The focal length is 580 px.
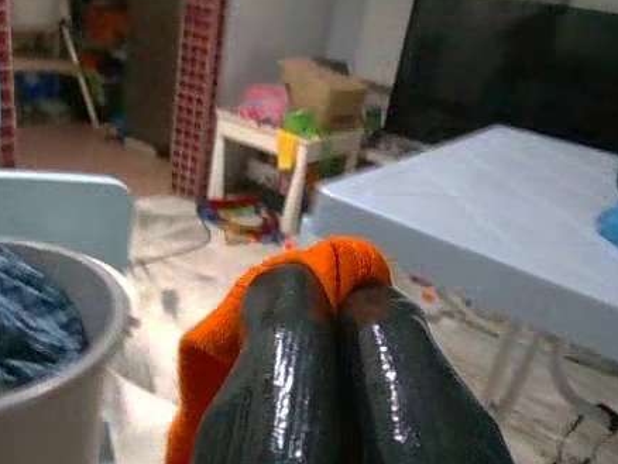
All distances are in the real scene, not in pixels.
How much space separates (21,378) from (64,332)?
3.92 inches

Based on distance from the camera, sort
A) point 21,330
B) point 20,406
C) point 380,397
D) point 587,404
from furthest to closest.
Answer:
point 587,404 → point 21,330 → point 20,406 → point 380,397

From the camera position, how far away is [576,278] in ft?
1.52

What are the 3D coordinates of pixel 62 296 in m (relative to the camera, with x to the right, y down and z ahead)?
(-0.290, 0.076, 0.661)

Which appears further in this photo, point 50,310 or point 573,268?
point 50,310

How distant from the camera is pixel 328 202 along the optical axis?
1.734ft

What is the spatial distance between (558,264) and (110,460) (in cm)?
61.9

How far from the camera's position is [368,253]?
0.319 feet

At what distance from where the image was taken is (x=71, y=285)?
0.67m

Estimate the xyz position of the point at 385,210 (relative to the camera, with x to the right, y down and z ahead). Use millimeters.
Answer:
(68, -19, 516)

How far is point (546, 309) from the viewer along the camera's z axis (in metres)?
0.45

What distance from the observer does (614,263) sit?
0.51 m

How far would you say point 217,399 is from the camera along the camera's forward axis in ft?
0.22

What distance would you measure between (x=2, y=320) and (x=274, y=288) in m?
0.55

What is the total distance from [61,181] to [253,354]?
0.74 m

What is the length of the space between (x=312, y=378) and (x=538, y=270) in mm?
438

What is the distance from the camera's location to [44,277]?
0.67 meters

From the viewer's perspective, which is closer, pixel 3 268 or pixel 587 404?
pixel 3 268

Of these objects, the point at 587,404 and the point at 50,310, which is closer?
the point at 50,310

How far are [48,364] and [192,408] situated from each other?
1.705ft

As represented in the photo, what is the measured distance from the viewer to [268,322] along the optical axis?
7.4cm

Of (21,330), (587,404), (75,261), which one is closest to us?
(21,330)

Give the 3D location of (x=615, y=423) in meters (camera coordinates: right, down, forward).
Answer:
(0.472, 0.296, 0.883)
